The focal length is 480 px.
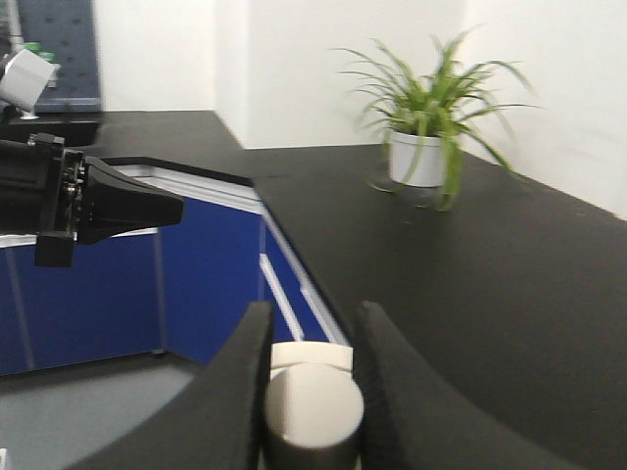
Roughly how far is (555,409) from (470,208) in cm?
60.4

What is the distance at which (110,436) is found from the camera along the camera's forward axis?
4.479 ft

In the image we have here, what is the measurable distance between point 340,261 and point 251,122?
75.6cm

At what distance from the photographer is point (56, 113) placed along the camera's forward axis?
1866 mm

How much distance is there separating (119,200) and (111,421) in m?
1.31

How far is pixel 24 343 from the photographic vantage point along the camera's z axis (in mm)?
1454

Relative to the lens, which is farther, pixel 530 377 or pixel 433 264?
pixel 433 264

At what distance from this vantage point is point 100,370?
1614 millimetres

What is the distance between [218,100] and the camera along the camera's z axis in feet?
6.32

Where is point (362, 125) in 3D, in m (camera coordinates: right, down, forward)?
(0.152, -0.299, 1.547)

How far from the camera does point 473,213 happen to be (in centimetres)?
104.6

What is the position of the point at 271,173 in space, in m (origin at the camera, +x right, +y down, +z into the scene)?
(-0.114, -0.119, 1.260)

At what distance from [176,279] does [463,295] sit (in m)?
0.97

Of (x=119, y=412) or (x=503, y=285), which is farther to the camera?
(x=119, y=412)

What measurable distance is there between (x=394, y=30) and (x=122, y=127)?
95.8 cm

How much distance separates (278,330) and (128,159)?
65.2 cm

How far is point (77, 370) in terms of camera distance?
5.295 feet

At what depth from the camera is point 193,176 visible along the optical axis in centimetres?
131.4

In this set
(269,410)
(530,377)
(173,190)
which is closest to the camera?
(269,410)

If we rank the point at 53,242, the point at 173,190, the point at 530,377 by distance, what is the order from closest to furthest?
the point at 53,242, the point at 530,377, the point at 173,190

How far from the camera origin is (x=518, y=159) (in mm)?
1344

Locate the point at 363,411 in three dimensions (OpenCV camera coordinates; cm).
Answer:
(0.9, 3.6, 9.1)

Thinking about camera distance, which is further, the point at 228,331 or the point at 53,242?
the point at 228,331
